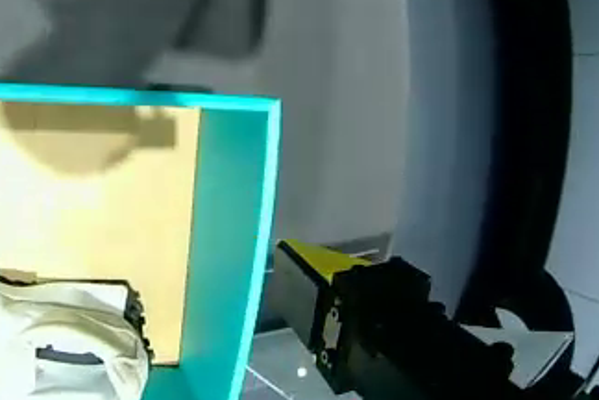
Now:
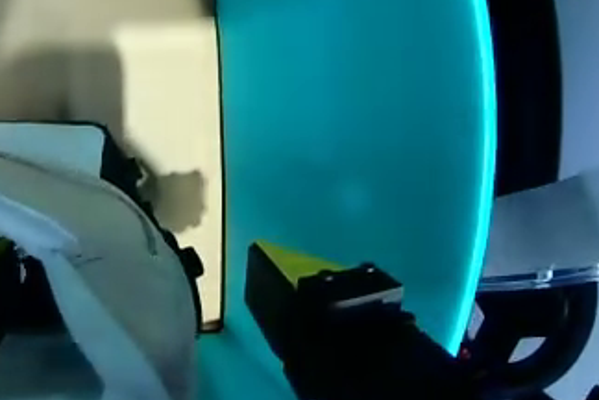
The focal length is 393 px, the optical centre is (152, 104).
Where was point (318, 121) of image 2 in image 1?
[212, 303]
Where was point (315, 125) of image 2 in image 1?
[211, 303]
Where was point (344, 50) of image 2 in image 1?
[220, 289]
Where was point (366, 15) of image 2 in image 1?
[227, 285]
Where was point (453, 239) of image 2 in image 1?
[231, 367]
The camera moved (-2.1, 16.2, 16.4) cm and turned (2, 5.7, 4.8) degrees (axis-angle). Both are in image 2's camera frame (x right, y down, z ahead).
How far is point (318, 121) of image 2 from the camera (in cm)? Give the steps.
In image 1: (212, 303)
Lens distortion: too large to triangulate
Depth ≈ 12.0 cm
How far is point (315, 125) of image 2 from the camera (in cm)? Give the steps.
In image 1: (211, 303)
Lens distortion: too large to triangulate
Depth ≈ 12.3 cm
